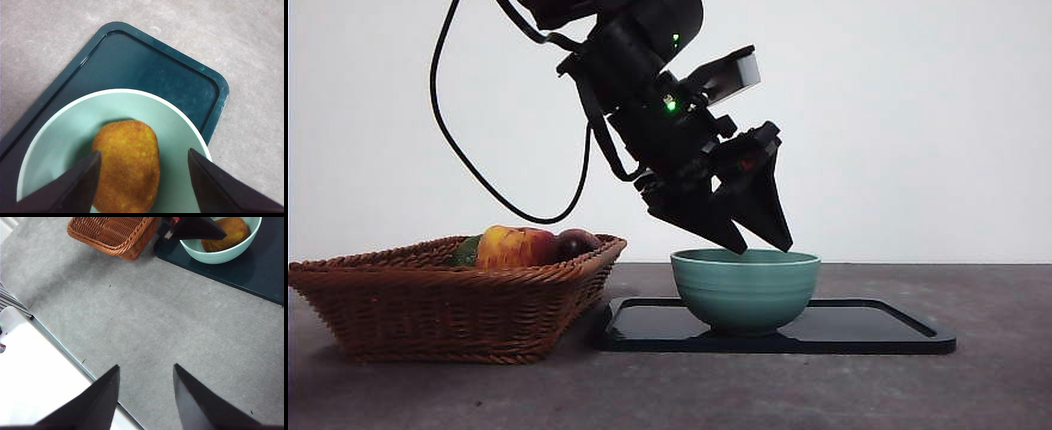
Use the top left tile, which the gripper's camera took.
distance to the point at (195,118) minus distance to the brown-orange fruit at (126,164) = 7.1 cm
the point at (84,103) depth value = 14.4 cm
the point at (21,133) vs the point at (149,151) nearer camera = the point at (149,151)
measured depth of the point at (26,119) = 18.9 cm
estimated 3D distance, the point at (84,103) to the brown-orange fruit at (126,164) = 5.2 cm
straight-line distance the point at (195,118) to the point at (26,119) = 16.5 cm
